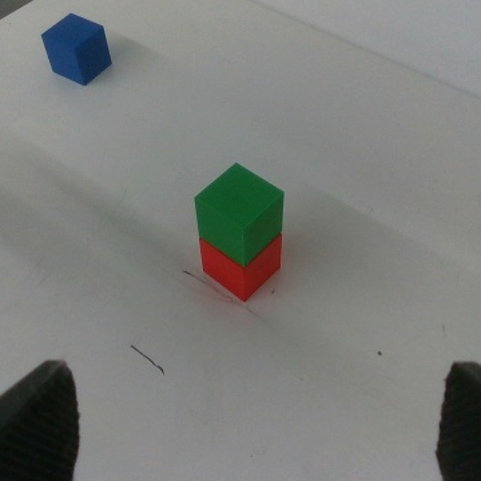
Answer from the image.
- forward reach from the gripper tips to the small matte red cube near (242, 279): 35.8 centimeters
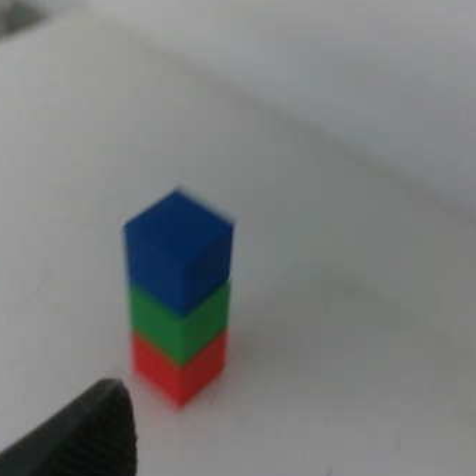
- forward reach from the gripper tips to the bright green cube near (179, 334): 27.9 centimeters
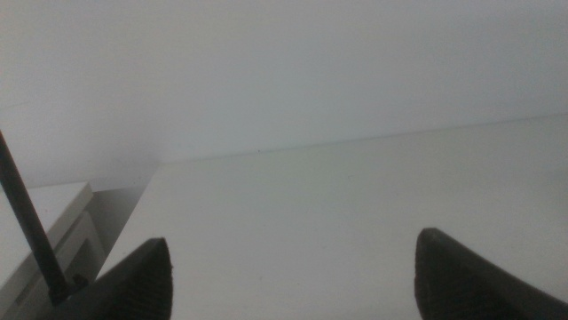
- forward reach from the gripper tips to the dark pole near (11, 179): 28.5 centimeters
